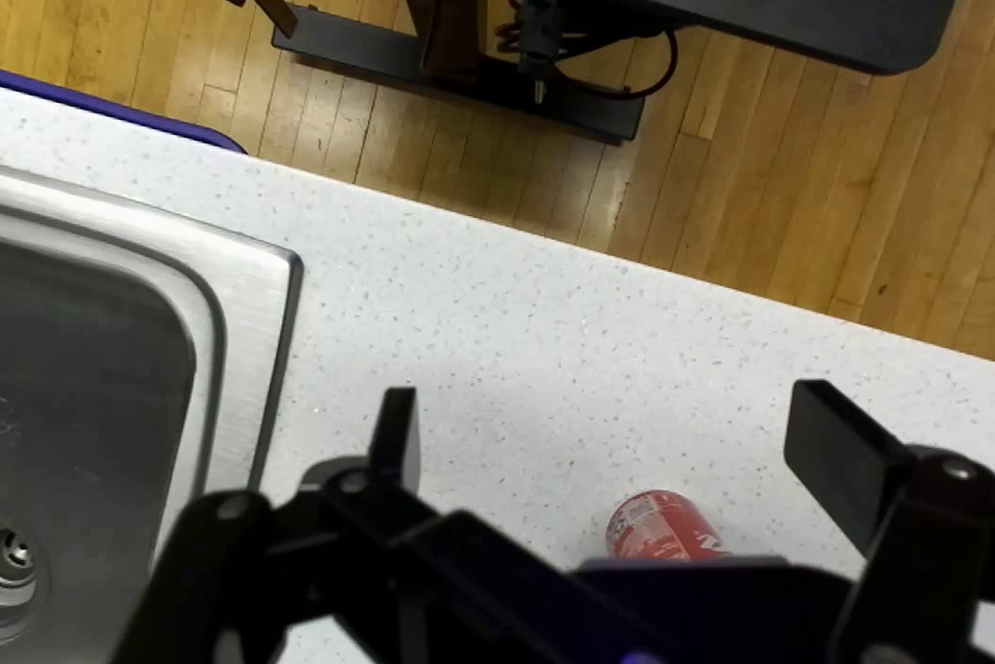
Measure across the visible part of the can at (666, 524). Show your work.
True span ≈ 5.7 cm
Edge pixels: (608, 523), (712, 526)
Span in the image = √((712 - 608)² + (526 - 523)²) = 104 px
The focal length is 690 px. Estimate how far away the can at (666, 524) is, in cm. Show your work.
Distance from the camera = focal length · true span / span in the image = 690 · 5.7 / 104 = 37.8 cm
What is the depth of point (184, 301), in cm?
37.4
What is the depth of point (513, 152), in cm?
126.1
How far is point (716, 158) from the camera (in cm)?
126.8
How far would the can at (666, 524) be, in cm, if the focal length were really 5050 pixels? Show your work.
Distance from the camera = focal length · true span / span in the image = 5050 · 5.7 / 104 = 276.8 cm
